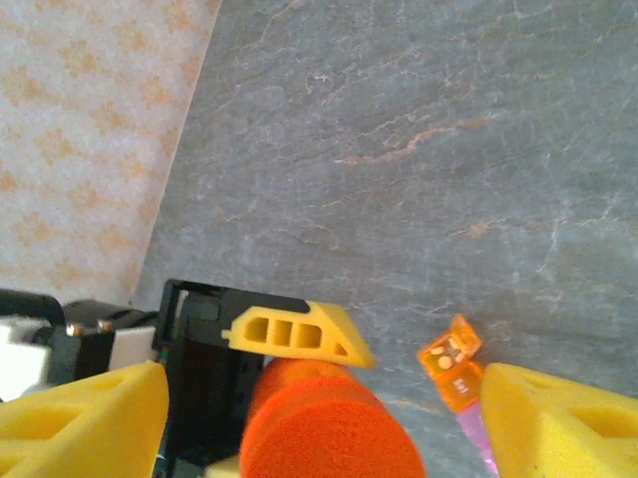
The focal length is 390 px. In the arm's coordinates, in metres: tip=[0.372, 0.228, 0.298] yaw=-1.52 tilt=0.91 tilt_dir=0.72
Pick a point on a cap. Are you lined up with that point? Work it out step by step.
Cap: at (329, 429)
Spot straight below the gripper: (543, 339)
Offset right in the image ≈ -0.006 m
Offset up in the image ≈ -0.013 m
Image right, in the arm's axes = (cos(yaw), sin(yaw)) = (cos(-1.52), sin(-1.52)) = (0.051, -0.999)
Image up, in the arm's axes = (-sin(yaw), cos(yaw)) = (0.999, 0.051)
Move = offset right * image right + offset up * image up = -0.006 * (0.051, -0.999) + (-0.013) * (0.999, 0.051) = (-0.013, 0.005) m
Goal = tip + move = (0.372, 0.228) + (-0.013, 0.005) = (0.359, 0.233) m
Distance to move = sqrt((-0.013)^2 + 0.005^2) = 0.014 m
Lined up (within 0.02 m)? 0.014 < 0.02, so yes
